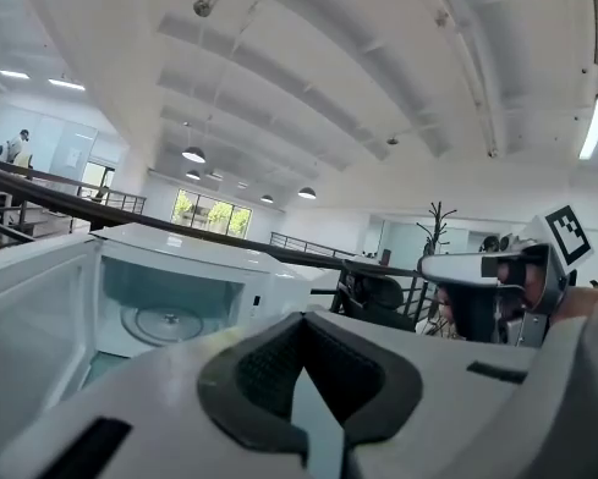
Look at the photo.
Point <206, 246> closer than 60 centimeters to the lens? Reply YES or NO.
YES

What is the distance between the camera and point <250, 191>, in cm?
577.9 centimeters or so.

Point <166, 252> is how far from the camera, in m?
It's about 0.289 meters away.

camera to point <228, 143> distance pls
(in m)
I'd estimate 4.508 meters.

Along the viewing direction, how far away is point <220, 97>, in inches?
125.8 inches from the camera.

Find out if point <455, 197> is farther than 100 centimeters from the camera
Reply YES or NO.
YES

